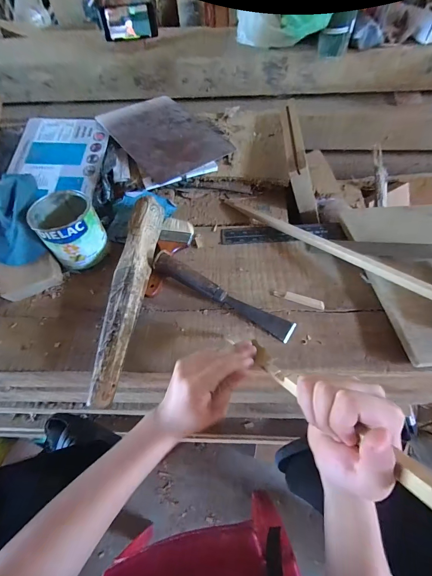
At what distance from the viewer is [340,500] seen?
0.241 metres

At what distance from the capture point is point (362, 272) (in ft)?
1.594

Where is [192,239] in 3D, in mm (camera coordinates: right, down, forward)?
(-46, -94, 551)

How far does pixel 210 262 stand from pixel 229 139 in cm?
31.6

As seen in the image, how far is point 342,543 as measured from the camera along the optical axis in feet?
0.778

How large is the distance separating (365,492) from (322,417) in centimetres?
5.3

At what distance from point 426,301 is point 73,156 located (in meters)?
0.742

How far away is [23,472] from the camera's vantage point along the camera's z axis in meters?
0.503

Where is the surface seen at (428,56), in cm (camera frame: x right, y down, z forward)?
(58.0, -63.0, 76.9)

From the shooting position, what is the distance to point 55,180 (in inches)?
23.58

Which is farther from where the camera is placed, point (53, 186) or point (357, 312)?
point (53, 186)

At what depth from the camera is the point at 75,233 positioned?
1.499 feet

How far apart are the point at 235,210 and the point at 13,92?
0.915 meters

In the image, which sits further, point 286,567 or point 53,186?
point 53,186

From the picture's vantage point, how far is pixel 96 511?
283mm

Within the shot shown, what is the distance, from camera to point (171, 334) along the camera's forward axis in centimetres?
44.4

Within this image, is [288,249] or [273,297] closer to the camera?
[273,297]

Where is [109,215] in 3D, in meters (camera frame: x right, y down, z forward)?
(-0.227, -0.153, 0.599)

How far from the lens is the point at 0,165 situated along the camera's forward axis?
0.606m

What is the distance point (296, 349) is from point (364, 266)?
18.9 centimetres

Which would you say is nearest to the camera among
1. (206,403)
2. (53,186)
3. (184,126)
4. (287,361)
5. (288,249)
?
(206,403)

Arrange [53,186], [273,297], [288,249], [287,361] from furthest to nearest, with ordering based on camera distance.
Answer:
[53,186], [288,249], [273,297], [287,361]

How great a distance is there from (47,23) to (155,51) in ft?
2.396
